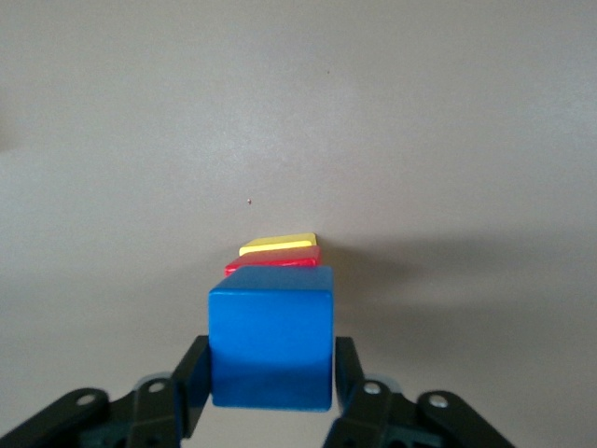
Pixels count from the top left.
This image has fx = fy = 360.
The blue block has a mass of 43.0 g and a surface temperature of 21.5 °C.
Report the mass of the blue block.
The mass of the blue block is 43.0 g.
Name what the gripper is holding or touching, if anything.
The gripper has a blue block between its fingers.
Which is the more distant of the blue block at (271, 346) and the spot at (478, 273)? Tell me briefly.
the spot at (478, 273)
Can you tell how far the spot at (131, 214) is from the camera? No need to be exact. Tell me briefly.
Roughly 296 mm.
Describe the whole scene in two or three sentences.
A black two-fingered gripper reaches in from the bottom of the view, with a blue block between its fingers. A red block and a yellow block appear just beyond the blue one. The background is a plain, light grey surface with soft shadows.
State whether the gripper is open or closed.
The gripper is partly open, with its fingers on either side of a block.
